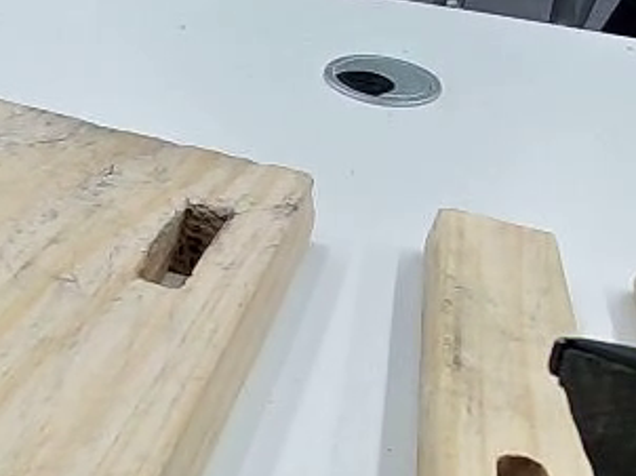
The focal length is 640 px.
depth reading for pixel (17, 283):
14.9 centimeters.
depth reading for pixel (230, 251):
17.1 centimeters.
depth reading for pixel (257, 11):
40.4 centimeters.
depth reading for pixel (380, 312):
20.2 centimeters.
